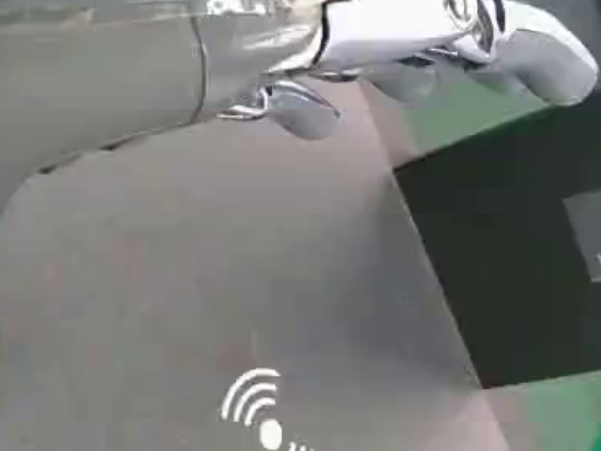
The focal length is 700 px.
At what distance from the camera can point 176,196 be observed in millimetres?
288

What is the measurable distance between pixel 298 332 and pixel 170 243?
3.01 inches

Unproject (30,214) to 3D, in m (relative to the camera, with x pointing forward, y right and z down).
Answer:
(0.234, -0.082, -0.003)

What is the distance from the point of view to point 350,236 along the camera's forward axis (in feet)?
1.221

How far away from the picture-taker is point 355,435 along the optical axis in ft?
1.080

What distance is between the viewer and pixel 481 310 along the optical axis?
15.97 inches

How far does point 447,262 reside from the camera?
0.410 meters

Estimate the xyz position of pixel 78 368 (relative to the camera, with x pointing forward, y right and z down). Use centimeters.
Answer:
(23.1, -6.8, 4.5)

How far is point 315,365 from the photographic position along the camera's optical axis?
1.057 feet

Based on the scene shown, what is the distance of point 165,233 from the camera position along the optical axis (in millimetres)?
277

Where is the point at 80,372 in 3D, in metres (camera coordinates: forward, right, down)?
(0.230, -0.067, 0.046)

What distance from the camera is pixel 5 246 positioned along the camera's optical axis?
224 mm

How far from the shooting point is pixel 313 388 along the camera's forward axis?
0.316 meters
